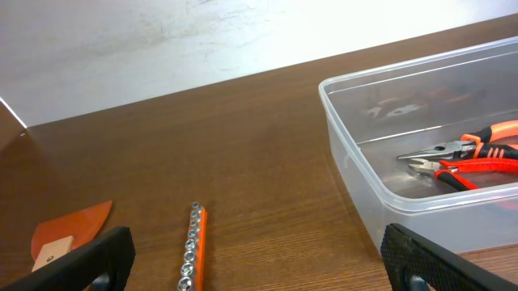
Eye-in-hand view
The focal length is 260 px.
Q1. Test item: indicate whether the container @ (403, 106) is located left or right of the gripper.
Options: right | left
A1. right

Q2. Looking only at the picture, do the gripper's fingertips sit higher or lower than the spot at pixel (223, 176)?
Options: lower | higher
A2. lower

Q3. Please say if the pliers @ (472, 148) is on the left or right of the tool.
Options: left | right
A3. right

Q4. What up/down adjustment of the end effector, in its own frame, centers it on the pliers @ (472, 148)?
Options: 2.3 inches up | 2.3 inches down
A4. 2.3 inches down

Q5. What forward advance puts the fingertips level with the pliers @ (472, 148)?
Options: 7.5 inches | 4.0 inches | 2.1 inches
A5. 7.5 inches

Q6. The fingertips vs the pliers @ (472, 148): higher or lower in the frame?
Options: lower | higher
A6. lower

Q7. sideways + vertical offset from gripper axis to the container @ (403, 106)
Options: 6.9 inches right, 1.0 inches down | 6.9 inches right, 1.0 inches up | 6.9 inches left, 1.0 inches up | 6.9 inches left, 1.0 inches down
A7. 6.9 inches right, 1.0 inches down

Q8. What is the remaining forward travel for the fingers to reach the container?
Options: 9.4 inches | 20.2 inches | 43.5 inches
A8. 9.4 inches

